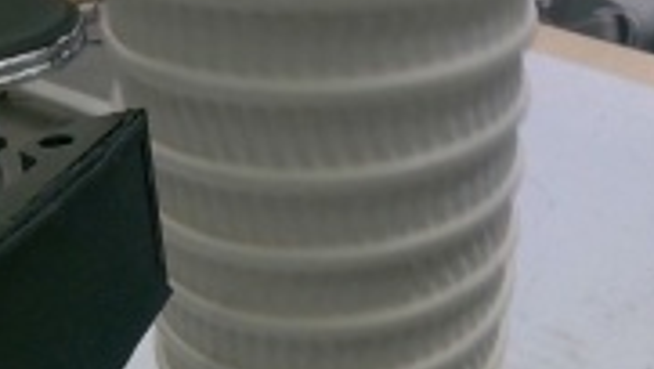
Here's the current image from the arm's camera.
Query: i need the depth for the spot at (485, 171)
[mm]
Result: approx. 135 millimeters
Query: Range to the spot at (77, 294) in mm?
Result: approx. 81 millimeters
Query: How far is the spot at (594, 146) from me, looking through this camera in mm?
Result: approx. 539 millimeters
